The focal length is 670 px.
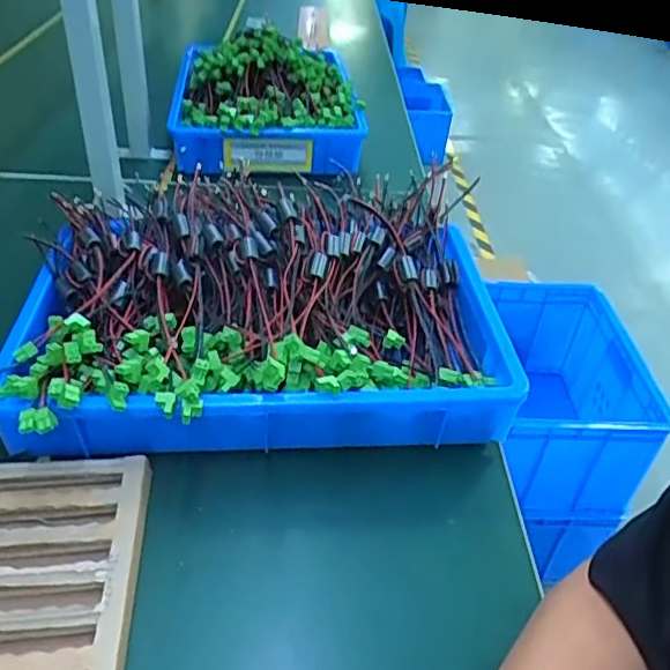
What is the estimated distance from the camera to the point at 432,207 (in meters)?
0.720

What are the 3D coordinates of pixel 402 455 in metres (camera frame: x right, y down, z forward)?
(0.059, 0.105, 0.577)

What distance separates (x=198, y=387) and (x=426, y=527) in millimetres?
210

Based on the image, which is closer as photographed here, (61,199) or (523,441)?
(61,199)

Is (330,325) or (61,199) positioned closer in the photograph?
(330,325)

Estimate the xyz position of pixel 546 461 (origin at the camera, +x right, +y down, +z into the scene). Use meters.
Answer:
(0.332, 0.198, 1.042)

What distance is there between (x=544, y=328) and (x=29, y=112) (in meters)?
0.982

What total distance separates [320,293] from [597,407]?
2.559ft

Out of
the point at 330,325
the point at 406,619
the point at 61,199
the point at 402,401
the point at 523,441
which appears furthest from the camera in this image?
the point at 523,441

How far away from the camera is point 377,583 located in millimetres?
488

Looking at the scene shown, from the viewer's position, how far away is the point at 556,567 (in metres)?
1.165

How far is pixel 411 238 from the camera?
69.0cm

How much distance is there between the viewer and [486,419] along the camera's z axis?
0.552 m

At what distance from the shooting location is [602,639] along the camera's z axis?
0.384m

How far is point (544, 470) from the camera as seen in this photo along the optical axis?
3.463 ft

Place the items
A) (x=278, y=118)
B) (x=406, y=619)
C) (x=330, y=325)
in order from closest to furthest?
(x=406, y=619)
(x=330, y=325)
(x=278, y=118)

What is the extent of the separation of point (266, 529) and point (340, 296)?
0.236m

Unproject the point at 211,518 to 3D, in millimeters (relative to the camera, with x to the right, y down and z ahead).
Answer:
(-95, 141, 513)

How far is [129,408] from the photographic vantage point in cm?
50.2

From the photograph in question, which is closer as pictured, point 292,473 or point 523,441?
point 292,473

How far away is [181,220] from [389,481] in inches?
12.18

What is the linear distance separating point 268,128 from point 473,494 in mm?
531

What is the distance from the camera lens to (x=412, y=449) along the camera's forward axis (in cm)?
57.9
